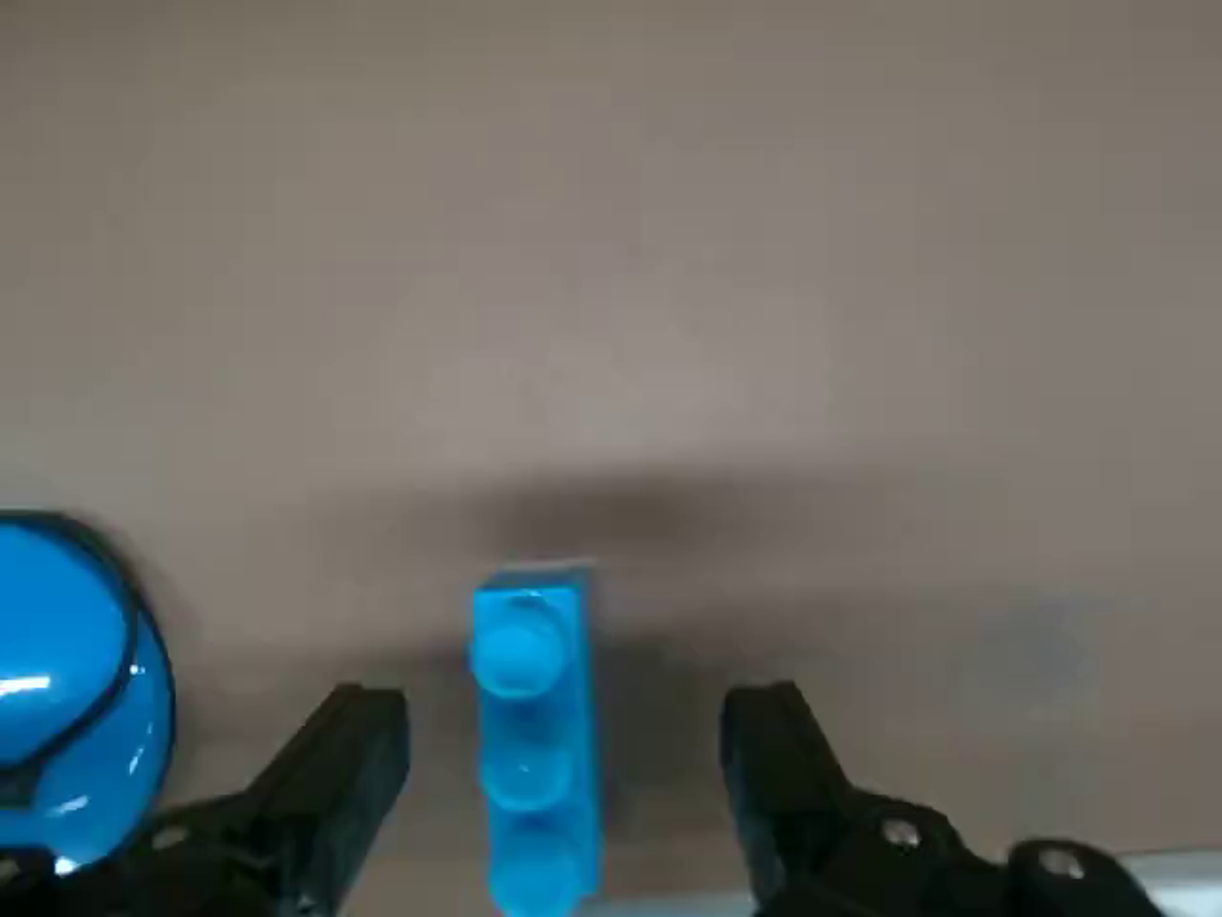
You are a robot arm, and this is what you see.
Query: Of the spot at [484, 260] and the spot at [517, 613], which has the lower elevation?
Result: The spot at [484, 260].
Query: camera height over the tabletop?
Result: 257 mm.
